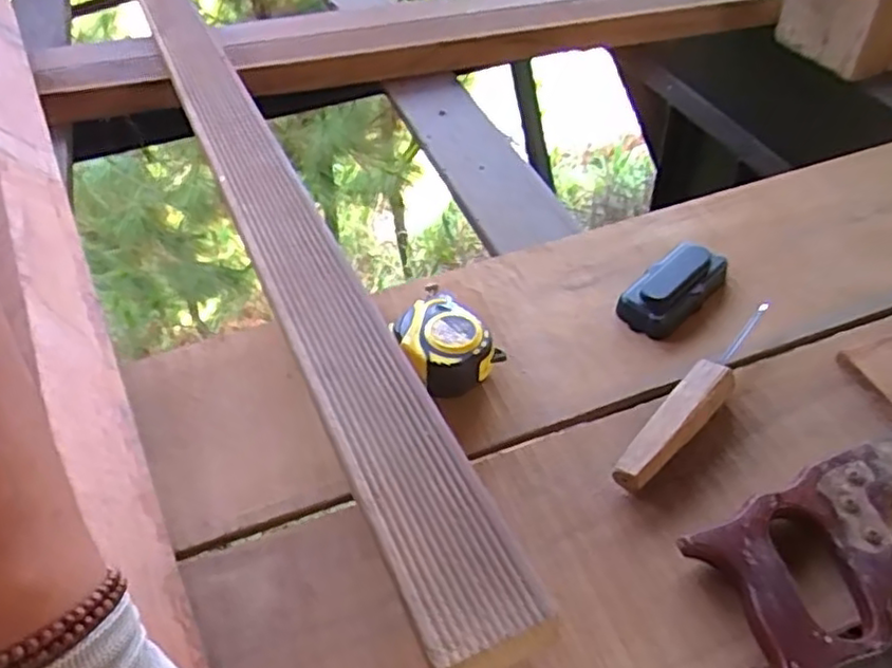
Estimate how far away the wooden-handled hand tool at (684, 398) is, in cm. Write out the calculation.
Edge pixels: (769, 303), (614, 478)
Real size across the view: about 17.5 cm
Apparent size = sqrt((769 - 614)^2 + (478 - 303)^2) = 234 px
Focal length: about 710 px
Distance from the camera = focal length * real size / apparent size = 710 * 17.5 / 234 = 53.1 cm
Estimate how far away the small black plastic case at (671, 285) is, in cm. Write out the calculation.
Edge pixels: (632, 330), (714, 253)
Real size across the view: about 9.7 cm
Apparent size = sqrt((714 - 632)^2 + (330 - 253)^2) = 112 px
Distance from the camera = focal length * real size / apparent size = 710 * 9.7 / 112 = 61.5 cm
